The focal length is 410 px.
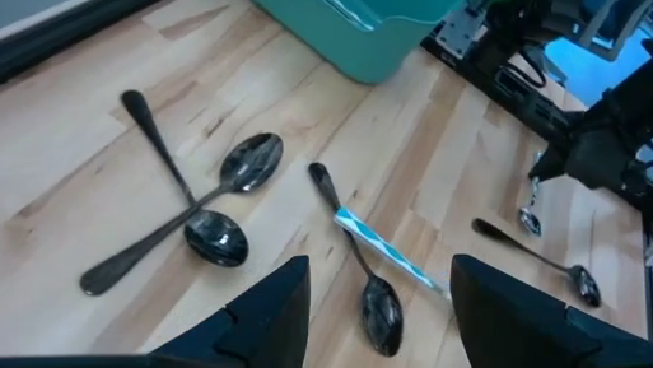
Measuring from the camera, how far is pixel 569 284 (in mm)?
492

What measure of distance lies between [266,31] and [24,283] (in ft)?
1.208

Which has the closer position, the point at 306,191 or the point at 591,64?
the point at 306,191

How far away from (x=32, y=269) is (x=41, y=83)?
16.9cm

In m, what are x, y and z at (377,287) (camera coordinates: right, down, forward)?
(0.047, 0.094, 0.369)

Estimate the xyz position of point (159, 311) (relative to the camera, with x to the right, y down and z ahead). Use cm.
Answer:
(-12.4, 9.5, 30.7)

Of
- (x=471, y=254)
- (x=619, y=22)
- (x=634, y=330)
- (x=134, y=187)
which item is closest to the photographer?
(x=134, y=187)

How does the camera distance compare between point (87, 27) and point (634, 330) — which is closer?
point (87, 27)

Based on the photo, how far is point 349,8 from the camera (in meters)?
0.605

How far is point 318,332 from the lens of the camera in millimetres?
343

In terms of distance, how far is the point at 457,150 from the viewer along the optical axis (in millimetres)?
540

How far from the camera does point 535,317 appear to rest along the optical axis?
2.65 inches

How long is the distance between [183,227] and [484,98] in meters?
0.491

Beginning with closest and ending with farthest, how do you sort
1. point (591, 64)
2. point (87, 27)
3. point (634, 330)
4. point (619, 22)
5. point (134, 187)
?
point (134, 187), point (87, 27), point (634, 330), point (619, 22), point (591, 64)

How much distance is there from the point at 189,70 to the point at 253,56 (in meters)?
0.081

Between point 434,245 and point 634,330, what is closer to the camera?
point 434,245

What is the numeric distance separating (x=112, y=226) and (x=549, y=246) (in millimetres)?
494

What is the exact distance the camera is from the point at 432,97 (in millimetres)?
580

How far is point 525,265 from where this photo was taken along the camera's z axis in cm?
47.9

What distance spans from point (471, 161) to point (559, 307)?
496 millimetres

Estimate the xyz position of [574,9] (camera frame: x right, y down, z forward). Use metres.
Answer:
(0.321, -0.225, 0.525)

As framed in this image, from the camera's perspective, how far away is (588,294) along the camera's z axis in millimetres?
482

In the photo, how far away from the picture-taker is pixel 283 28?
1.739 feet
